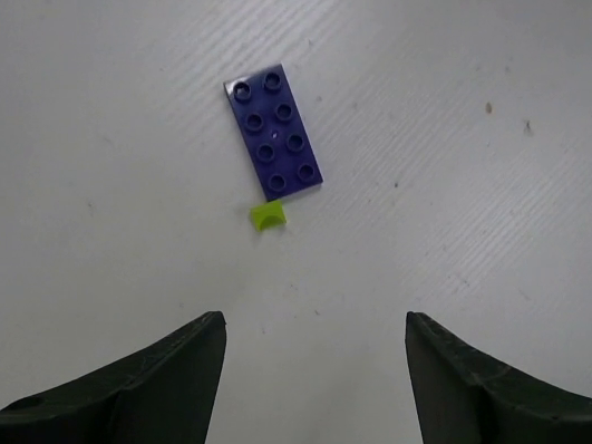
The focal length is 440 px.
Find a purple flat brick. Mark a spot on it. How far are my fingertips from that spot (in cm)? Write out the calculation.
Where the fingertips would meet: pixel (312, 321), depth ≈ 14.9 cm
Purple flat brick: pixel (273, 132), depth ≈ 22.2 cm
Ahead = object depth - fingertip depth = 22.2 - 14.9 = 7.3 cm
Right of the fingertips ≈ -2.3 cm
Down from the fingertips ≈ -8.8 cm
Straight-line distance = sqrt(ahead^2 + right^2 + down^2) = sqrt(7.3^2 + (-2.3)^2 + (-8.8)^2) = 11.7 cm
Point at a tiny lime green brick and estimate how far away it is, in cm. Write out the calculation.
Location: (267, 215)
Edge pixels: (251, 221), (283, 211)
Span in the image = sqrt((283 - 251)^2 + (221 - 211)^2) = 34 px
Real span ≈ 1.7 cm
Depth = focal length * real span / span in the image = 440 * 1.7 / 34 = 22.0 cm
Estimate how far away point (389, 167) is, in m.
0.244
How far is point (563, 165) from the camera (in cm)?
26.1
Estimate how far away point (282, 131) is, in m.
0.224
